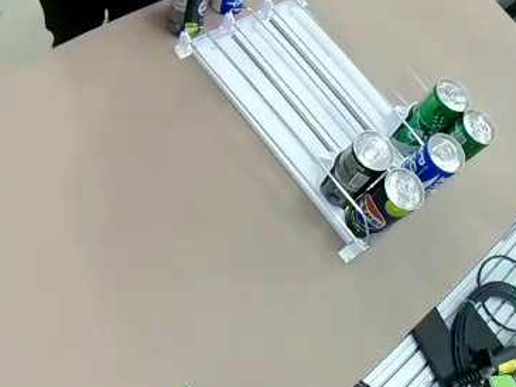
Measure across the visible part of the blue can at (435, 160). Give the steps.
Actual span ≈ 4.8 cm
Edges: (424, 146), (450, 177)
Span in pixels = √((450 − 424)² + (177 − 146)²) = 40 px
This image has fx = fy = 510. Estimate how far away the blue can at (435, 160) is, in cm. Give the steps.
Depth = focal length × actual span / span in pixels = 510 × 4.8 / 40 = 61.2 cm
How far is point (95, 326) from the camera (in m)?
0.530
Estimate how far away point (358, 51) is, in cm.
77.8
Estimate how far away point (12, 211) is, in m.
0.532
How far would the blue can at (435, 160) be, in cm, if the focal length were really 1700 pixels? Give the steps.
Depth = focal length × actual span / span in pixels = 1700 × 4.8 / 40 = 204.0 cm
